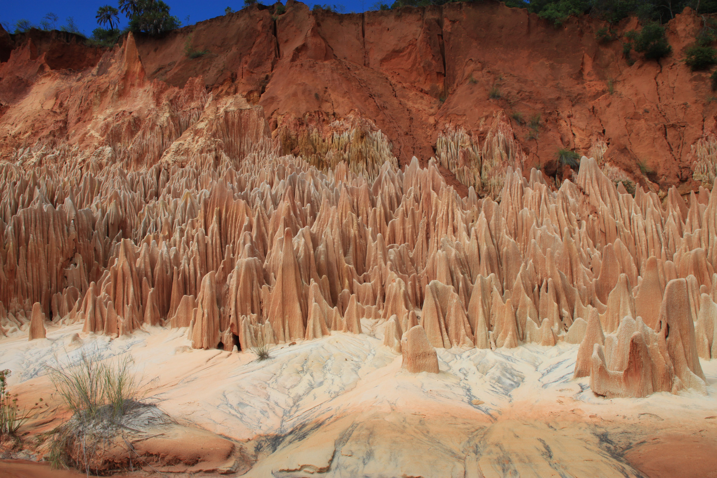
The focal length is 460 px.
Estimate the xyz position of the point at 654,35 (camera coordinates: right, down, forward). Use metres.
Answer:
(11.81, -8.12, 18.25)

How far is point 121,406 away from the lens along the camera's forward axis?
480cm

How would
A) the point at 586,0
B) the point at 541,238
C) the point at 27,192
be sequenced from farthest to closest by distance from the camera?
1. the point at 586,0
2. the point at 27,192
3. the point at 541,238

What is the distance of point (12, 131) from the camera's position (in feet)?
66.5

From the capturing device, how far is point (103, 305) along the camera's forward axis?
371 inches

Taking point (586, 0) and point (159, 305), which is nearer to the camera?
point (159, 305)

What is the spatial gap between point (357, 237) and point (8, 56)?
1055 inches

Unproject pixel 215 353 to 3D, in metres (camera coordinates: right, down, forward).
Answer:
(-2.51, 2.02, 8.05)

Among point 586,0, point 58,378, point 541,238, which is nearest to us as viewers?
point 58,378

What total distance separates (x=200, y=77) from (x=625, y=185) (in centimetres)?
1762

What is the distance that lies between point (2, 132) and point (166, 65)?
25.7 ft

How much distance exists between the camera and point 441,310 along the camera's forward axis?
321 inches

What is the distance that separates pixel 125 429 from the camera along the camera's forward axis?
4.56 metres

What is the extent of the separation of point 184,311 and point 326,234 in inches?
134

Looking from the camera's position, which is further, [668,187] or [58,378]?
[668,187]

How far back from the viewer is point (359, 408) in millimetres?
5043

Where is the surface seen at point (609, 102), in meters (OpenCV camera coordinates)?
(9.75, -5.28, 17.78)

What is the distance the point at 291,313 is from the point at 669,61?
1884 centimetres

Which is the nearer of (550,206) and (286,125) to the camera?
(550,206)

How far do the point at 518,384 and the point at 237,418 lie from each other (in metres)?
3.57

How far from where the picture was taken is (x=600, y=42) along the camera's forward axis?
20062 mm

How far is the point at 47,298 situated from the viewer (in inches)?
423

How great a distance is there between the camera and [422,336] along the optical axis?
232 inches
